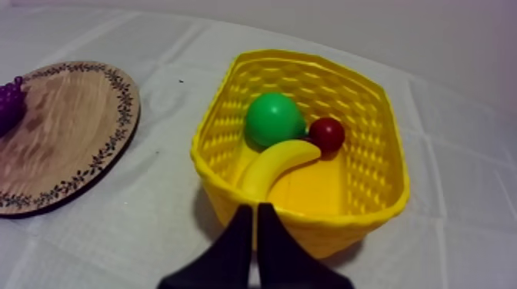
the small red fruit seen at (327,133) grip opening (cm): 4.6
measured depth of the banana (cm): 32.2
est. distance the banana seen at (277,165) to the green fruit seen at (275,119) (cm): 5.5
